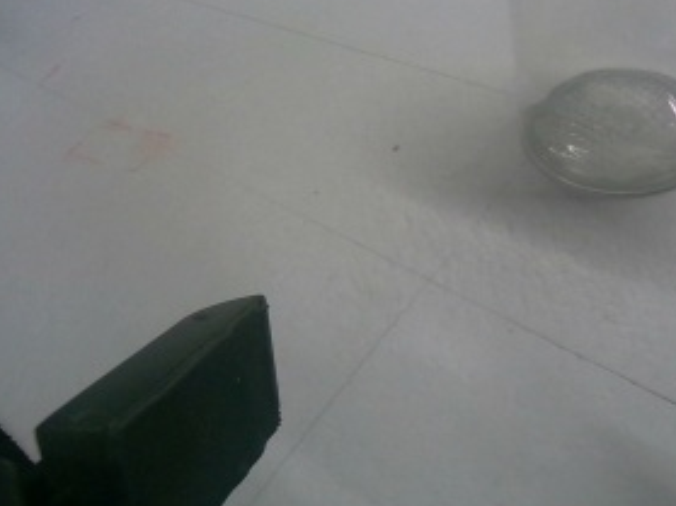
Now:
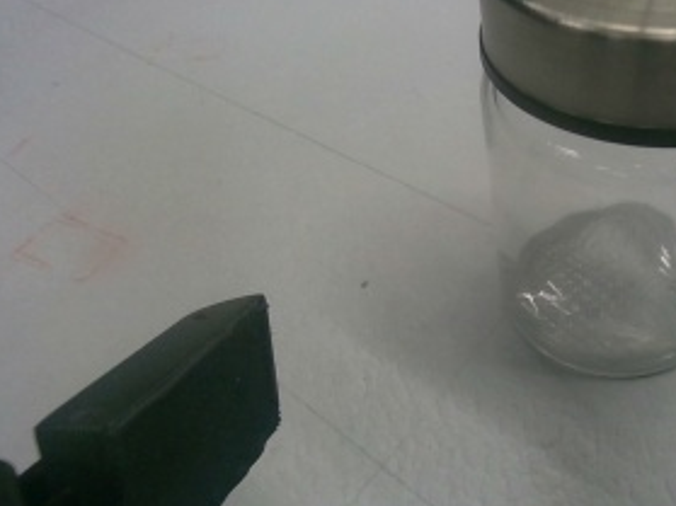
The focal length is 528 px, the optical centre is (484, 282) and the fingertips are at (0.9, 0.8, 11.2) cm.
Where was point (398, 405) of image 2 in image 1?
[438, 235]
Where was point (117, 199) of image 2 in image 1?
[154, 105]
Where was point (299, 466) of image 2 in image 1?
[356, 287]
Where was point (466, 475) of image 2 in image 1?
[505, 279]
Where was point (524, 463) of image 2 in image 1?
[556, 266]
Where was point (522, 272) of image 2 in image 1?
[544, 118]
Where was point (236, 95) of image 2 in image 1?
[252, 12]
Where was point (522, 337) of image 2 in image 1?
[545, 173]
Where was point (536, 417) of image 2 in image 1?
[563, 232]
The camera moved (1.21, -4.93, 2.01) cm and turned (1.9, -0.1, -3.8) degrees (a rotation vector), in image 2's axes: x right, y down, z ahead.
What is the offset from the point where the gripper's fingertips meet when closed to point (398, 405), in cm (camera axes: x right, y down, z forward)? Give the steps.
Same point in image 1: (438, 235)
Lens distortion: small
Corrected for the turn = (438, 235) rotated by (-1.9, 0.1, 3.8) degrees = (442, 250)
Disparity in y = 250 - 405 = -155 px
Pixels from centre = 250 - 282 = -32 px
Depth = (focal length * move down - pixels from centre * move ahead) / disparity = (528 * (-4.93) - (-32) * 2.01) / (-155) = (-2603.04 - (-64.32)) / (-155) = -2538.72 / (-155) = 16.4 cm
Right of the camera = (x - centre x) * depth / focal length = (398 - 484) * 16.4 / 528 = -2.7 cm
Down from the camera = (y - centre y) * depth / focal length = (405 - 282) * 16.4 / 528 = 3.8 cm
From the fingertips = (right, down, depth) - fingertips = (-2.7, 3.8, 16.4) - (0.9, 0.8, 11.2) = (-3.6, 3.0, 5.2) cm
If I closed now, would that point be between the fingertips? no
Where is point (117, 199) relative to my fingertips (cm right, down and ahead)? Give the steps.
Same point in image 1: (154, 105)
Lens distortion: small
Corrected for the turn = (154, 105) rotated by (-1.9, 0.1, 3.8) degrees = (171, 103)
Disparity in y = 103 - 199 = -96 px
Pixels from centre = 103 - 282 = -179 px
Depth = (focal length * move down - pixels from centre * move ahead) / disparity = (528 * (-4.93) - (-179) * 2.01) / (-96) = (-2603.04 - (-359.79)) / (-96) = -2243.25 / (-96) = 23.4 cm
Right of the camera: about -16.5 cm
Down from the camera: about -3.7 cm
From the fingertips = (right, down, depth) - fingertips = (-16.5, -3.7, 23.4) - (0.9, 0.8, 11.2) = (-17.4, -4.5, 12.2) cm
If I closed now, would that point be between the fingertips? no
